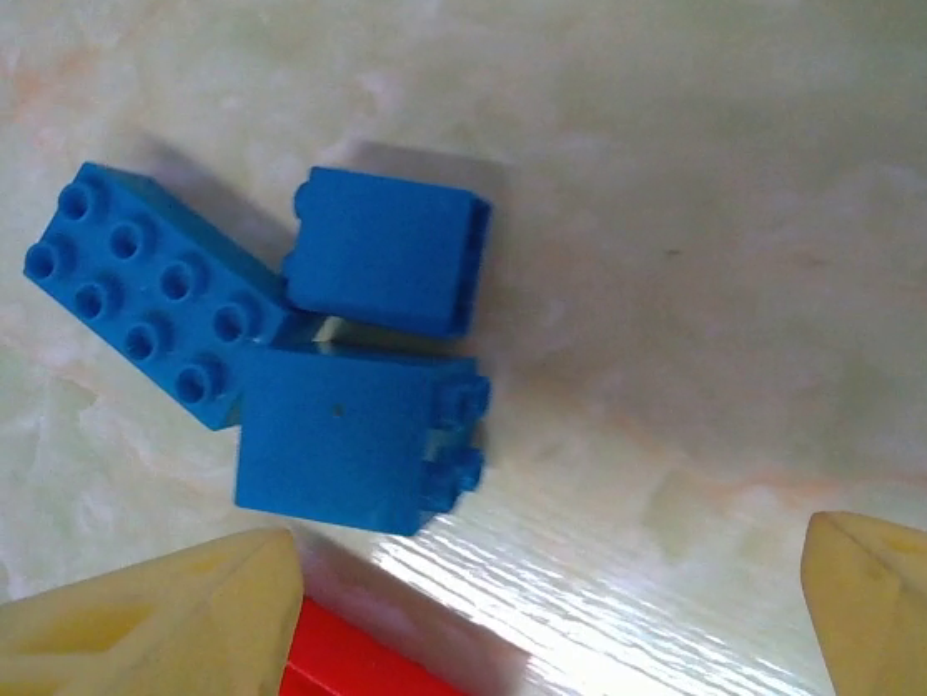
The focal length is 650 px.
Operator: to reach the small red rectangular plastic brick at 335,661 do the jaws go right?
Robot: no
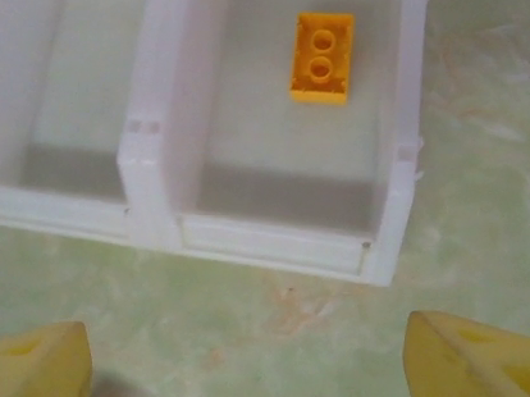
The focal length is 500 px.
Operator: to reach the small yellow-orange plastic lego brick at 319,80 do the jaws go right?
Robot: yes
